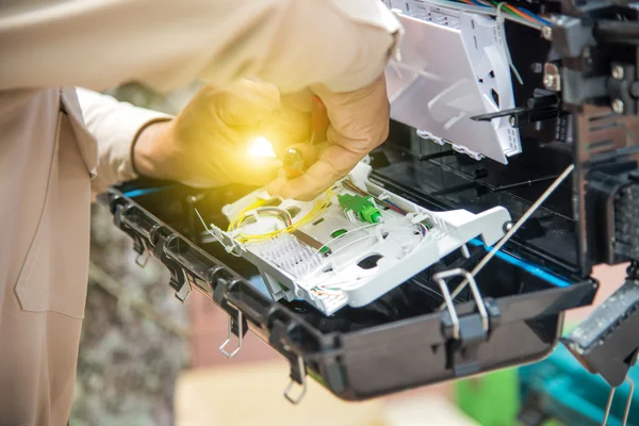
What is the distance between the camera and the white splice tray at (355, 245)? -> In this image, the depth of the white splice tray at (355, 245) is roughly 109.2 centimeters.
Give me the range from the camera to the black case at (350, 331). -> The distance from the camera to the black case at (350, 331) comes out to 104.4 centimeters.
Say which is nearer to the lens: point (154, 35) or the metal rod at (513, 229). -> Between point (154, 35) and the metal rod at (513, 229), the one closer to the camera is point (154, 35).
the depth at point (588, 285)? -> The estimated depth of point (588, 285) from the camera is 100.0 centimeters.
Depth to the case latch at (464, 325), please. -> In this image, the depth of the case latch at (464, 325) is roughly 95.5 centimeters.
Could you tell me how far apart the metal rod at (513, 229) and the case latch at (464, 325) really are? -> The case latch at (464, 325) lies at a distance from the metal rod at (513, 229) of about 13.8 centimeters.
